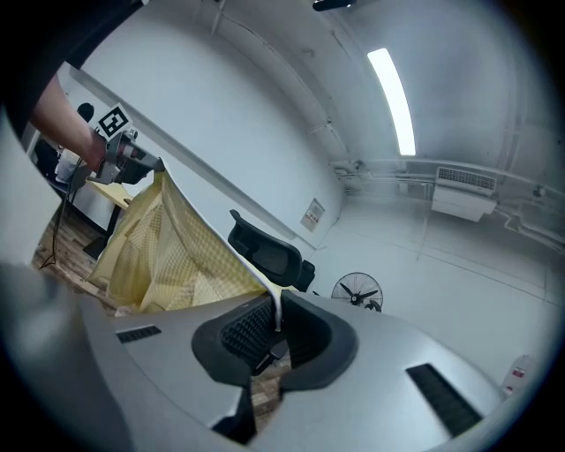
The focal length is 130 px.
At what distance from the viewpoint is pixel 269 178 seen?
1907 mm

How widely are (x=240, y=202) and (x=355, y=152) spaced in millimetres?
2219

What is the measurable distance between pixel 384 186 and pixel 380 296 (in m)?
2.127

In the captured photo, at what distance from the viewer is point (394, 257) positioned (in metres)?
1.809

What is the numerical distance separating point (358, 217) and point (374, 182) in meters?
0.828

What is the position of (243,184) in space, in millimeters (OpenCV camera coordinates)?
(-515, -533, 1724)

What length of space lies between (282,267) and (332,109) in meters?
2.430

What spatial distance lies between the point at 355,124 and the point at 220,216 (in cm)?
248.7

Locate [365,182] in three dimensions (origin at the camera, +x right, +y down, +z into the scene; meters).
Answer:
(1.811, -0.906, 2.522)

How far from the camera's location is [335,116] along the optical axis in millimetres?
1691

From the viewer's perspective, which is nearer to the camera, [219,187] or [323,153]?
[219,187]

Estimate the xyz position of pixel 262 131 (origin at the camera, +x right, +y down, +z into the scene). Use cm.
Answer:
(-26.9, -132.1, 167.6)

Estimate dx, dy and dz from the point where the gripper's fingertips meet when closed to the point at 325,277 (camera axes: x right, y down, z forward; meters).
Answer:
(0.866, 0.991, 2.344)

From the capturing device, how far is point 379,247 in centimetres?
206.0

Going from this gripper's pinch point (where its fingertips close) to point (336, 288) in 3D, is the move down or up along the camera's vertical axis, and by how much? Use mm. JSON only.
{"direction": "down", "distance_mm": 983}

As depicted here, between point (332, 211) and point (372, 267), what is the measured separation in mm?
1429

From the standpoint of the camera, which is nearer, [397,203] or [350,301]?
[350,301]

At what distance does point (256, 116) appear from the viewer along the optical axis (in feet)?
5.139

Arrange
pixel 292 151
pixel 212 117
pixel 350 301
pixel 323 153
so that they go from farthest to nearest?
pixel 323 153 → pixel 292 151 → pixel 350 301 → pixel 212 117

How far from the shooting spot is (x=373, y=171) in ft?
6.988

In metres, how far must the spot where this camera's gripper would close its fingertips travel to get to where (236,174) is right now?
1.791

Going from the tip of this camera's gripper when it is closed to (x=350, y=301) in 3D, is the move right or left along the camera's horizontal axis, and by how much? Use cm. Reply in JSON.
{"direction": "right", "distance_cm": 104.8}

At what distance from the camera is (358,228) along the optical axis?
2497mm

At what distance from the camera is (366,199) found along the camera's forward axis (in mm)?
2661

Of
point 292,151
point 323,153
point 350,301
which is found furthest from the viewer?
point 323,153

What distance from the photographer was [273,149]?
1.829 metres

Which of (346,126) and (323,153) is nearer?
(346,126)
